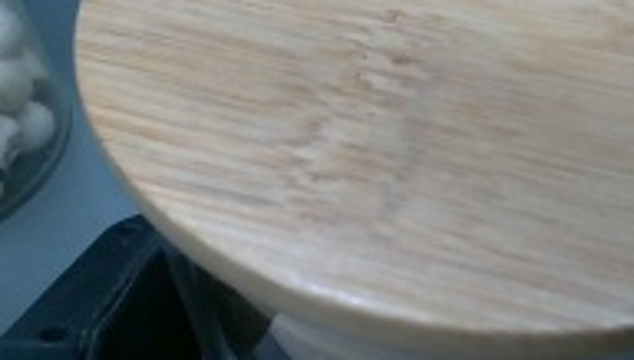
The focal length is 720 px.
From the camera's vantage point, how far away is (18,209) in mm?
165

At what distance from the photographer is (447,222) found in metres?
0.043

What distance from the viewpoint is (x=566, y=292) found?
39 millimetres

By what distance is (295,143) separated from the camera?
4.8 cm

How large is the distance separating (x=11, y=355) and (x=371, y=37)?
4.3 centimetres

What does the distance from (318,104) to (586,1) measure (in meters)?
0.023

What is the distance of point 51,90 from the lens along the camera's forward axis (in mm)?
169

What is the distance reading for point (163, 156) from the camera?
0.155 feet

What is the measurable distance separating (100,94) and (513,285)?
0.101 feet

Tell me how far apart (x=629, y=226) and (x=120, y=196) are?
14.0cm

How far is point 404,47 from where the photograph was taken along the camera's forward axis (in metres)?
0.053

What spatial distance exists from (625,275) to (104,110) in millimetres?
35

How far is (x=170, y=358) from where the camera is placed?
0.084m

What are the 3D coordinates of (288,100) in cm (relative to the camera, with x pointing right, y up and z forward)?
(-0.2, 0.5, 5.0)

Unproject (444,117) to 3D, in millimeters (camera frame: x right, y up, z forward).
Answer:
(9, 4, 48)

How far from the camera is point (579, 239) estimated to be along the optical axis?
0.136 feet

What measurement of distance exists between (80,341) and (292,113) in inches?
1.29

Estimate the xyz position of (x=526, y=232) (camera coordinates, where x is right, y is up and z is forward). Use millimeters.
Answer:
(13, -3, 42)
